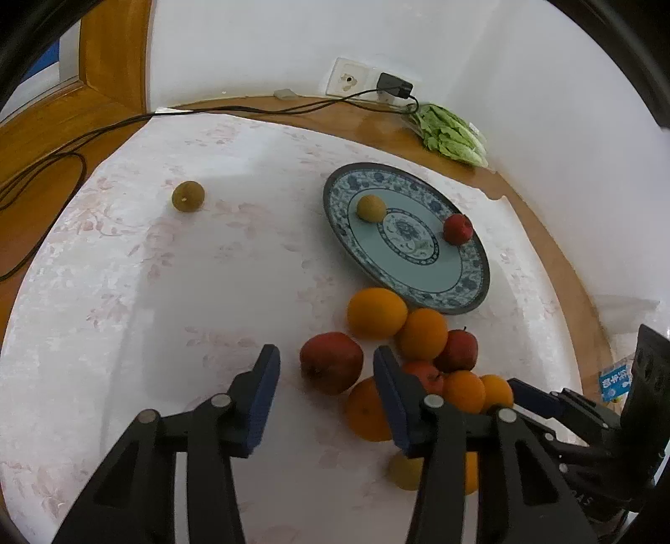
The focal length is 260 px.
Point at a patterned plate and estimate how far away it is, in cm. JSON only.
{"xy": [403, 252], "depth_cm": 20.7}
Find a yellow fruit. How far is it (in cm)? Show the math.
Position in the image: (375, 312)
Opposite edges: (377, 288), (377, 339)
Size in the image = 339 − 288 = 51 px
Real size ≈ 3.0 cm
Distance from the camera = focal length × real size / size in the image = 260 × 3.0 / 51 = 15.3 cm
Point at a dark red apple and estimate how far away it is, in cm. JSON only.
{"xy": [331, 359], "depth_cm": 11.6}
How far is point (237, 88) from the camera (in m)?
0.310
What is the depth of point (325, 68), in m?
0.349
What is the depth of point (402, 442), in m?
0.068
